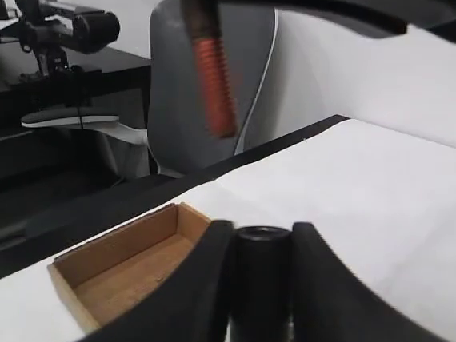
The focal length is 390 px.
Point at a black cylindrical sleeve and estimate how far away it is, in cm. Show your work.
Pixel: (260, 290)
Opposite edges: (233, 289), (290, 290)
Size in the image = √((290 − 233)² + (290 − 289)²) = 57 px
Actual size ≈ 1.5 cm
Depth = focal length × actual size / size in the image = 390 × 1.5 / 57 = 10.3 cm
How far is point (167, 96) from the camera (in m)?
1.114
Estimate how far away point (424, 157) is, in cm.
68.4
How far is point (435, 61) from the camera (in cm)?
71.0
